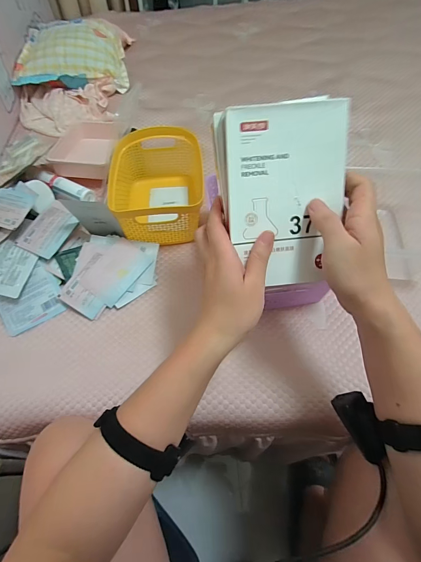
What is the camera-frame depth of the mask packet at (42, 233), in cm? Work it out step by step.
Opposite edges: (67, 209), (29, 252)
Actual size across the view: about 10.8 cm
Size in the image = sqrt((67 - 29)^2 + (252 - 209)^2) = 57 px
Focal length: about 300 px
Distance from the camera = focal length * actual size / size in the image = 300 * 10.8 / 57 = 56.8 cm
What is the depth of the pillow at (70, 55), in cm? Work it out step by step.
Opposite edges: (12, 75), (129, 83)
Actual size across the view: about 35.5 cm
Size in the image = sqrt((129 - 12)^2 + (83 - 75)^2) = 117 px
Distance from the camera = focal length * actual size / size in the image = 300 * 35.5 / 117 = 91.0 cm
